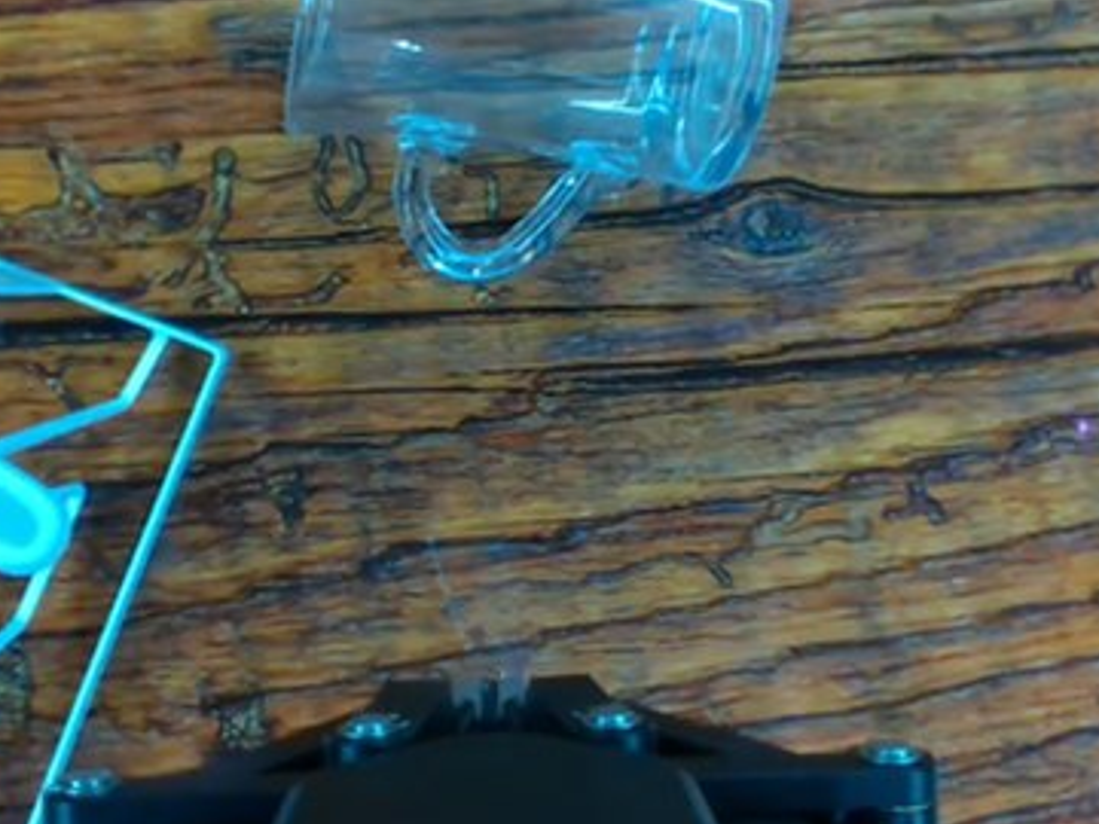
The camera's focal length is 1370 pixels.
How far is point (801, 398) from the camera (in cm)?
44.9
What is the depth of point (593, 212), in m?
0.445
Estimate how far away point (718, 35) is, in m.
0.392
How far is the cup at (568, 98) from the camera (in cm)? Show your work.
Actual size ~ 13.3 cm
Edges: (299, 12), (747, 155)
Apparent size = sqrt((747 - 299)**2 + (155 - 12)**2) = 470 px
Distance = focal length * actual size / apparent size = 1370 * 13.3 / 470 = 38.8 cm
